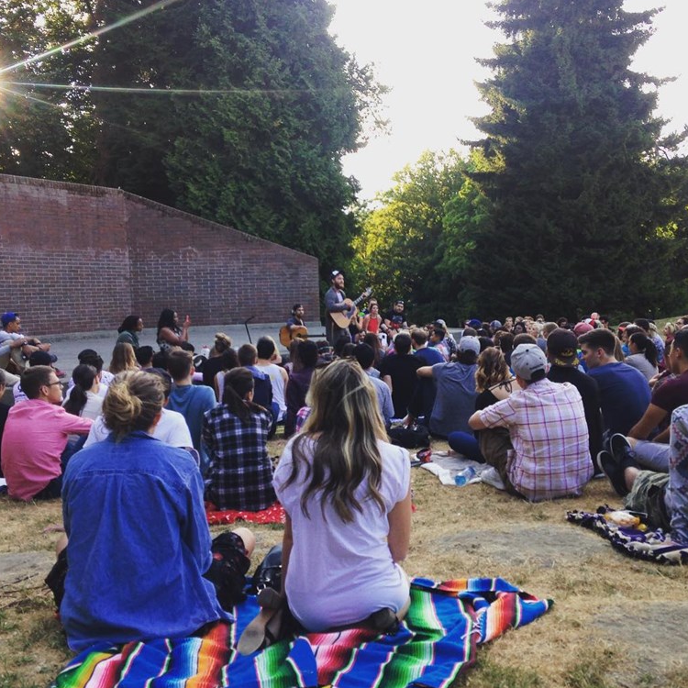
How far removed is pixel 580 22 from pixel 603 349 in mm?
23722

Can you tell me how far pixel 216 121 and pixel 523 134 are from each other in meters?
11.6

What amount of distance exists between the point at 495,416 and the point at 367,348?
8.44 feet

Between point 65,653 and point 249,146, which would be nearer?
point 65,653

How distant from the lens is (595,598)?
3.70m

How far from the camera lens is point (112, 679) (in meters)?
2.84

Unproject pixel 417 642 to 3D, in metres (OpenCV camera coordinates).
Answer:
(0.31, 1.26, 2.98)

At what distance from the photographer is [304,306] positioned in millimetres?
20309

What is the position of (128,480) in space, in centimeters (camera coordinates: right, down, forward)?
(-95, 60, 313)

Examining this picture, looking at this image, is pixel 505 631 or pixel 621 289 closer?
pixel 505 631

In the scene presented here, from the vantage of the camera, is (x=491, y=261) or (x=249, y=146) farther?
(x=491, y=261)

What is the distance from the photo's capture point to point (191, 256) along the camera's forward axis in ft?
62.5

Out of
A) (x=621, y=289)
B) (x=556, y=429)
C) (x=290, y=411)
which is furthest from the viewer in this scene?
(x=621, y=289)

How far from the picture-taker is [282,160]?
21.8 metres

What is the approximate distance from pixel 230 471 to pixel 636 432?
3331mm

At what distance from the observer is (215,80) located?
861 inches

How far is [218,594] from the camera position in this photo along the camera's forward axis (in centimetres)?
353

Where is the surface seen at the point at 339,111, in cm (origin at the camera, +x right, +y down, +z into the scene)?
(-13, -754, 2308)

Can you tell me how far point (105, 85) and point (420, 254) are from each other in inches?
861

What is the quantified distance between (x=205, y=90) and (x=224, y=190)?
3.13m

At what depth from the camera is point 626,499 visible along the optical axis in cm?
512

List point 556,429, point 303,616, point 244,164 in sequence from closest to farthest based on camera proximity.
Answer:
point 303,616 → point 556,429 → point 244,164

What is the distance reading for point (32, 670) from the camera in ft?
10.5
